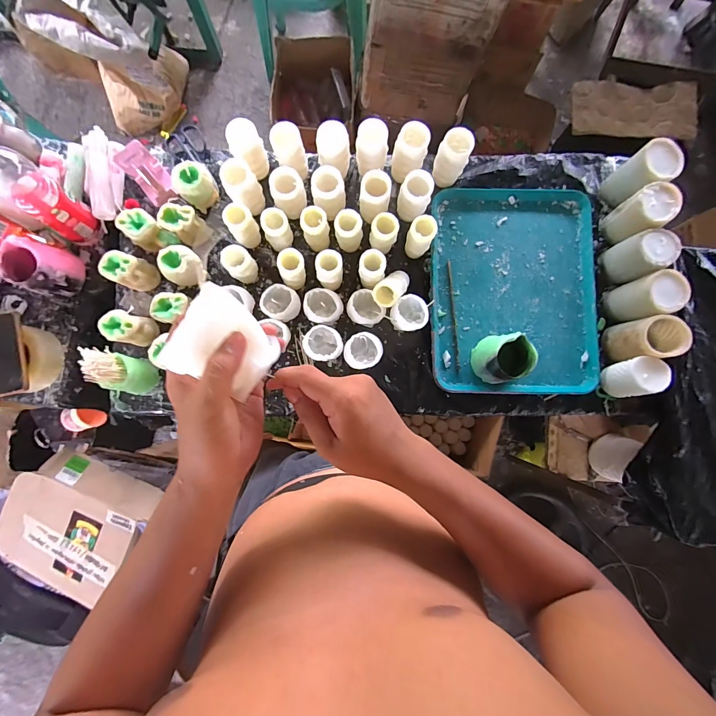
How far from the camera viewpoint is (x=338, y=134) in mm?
655

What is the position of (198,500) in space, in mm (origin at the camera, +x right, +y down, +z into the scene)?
(-133, 118, 282)

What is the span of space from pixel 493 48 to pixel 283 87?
77.3cm

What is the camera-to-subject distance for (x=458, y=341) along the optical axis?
719mm

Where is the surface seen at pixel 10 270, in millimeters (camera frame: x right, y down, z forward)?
(-638, -160, 625)

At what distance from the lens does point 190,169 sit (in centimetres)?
67.2

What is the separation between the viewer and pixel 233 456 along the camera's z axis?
0.284 metres

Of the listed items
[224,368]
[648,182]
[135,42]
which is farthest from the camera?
[135,42]

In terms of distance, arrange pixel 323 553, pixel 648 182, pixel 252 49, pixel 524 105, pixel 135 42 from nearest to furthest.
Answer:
1. pixel 323 553
2. pixel 648 182
3. pixel 135 42
4. pixel 524 105
5. pixel 252 49

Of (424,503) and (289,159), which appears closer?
(424,503)

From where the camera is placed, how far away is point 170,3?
1474 millimetres

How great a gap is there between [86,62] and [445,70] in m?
1.484

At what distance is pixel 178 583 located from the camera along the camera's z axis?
0.960ft

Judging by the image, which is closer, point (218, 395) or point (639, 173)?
point (218, 395)

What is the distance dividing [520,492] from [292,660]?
1343 millimetres

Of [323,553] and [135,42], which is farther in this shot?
[135,42]

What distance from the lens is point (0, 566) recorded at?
73.1cm

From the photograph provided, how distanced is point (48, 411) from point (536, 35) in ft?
6.280

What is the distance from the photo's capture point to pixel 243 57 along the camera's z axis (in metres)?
1.504

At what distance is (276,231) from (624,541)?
1.664 meters

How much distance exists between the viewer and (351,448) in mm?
297

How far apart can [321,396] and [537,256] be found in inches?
25.95

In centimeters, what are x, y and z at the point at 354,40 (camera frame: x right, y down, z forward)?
(-1.3, -118.2, 126.8)
